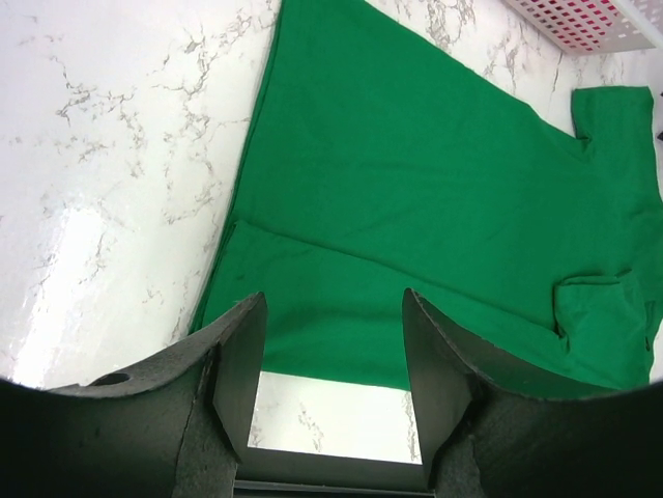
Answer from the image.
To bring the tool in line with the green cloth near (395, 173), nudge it right.
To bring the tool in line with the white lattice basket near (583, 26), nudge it right.
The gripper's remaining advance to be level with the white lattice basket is 353 millimeters.
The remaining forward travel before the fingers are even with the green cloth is 209 millimeters.
